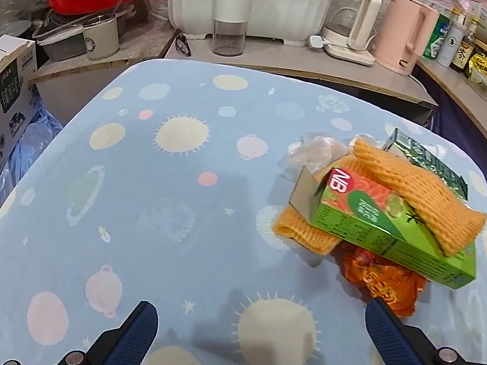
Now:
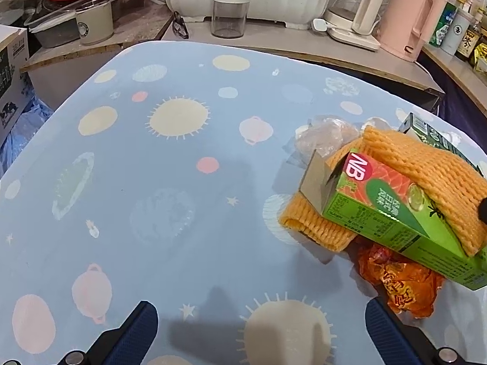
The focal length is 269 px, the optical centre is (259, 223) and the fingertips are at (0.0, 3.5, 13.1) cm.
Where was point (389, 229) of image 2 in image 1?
[370, 235]
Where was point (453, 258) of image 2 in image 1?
[431, 259]
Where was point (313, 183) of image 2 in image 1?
[302, 195]
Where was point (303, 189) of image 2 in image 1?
[292, 201]
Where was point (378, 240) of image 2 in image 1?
[361, 244]
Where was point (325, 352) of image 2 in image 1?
[311, 345]
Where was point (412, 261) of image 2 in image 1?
[393, 263]
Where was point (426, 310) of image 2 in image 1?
[407, 310]
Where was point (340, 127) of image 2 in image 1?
[329, 145]
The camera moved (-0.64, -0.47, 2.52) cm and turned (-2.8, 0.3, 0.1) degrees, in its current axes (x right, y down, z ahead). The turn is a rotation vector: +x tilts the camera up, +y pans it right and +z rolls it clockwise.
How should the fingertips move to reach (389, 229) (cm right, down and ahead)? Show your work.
Match in image 1: (370, 235)
Lens distortion: too large to triangulate
Estimated depth ≈ 15.5 cm
Right of the camera ≈ 8.2 cm
Down from the camera ≈ 0.4 cm
Offset = (right, down, depth) - fingertips = (8.2, 0.4, 15.5) - (0.0, 3.5, 13.1) = (8.2, -3.1, 2.4) cm
Is that point where the fingertips would close? no
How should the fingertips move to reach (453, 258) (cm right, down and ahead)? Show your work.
Match in image 1: (431, 259)
Lens distortion: too large to triangulate
Estimated depth ≈ 14.6 cm
Right of the camera ≈ 13.1 cm
Down from the camera ≈ 2.3 cm
Offset = (right, down, depth) - fingertips = (13.1, 2.3, 14.6) - (0.0, 3.5, 13.1) = (13.1, -1.2, 1.5) cm
Is that point where the fingertips would close? no
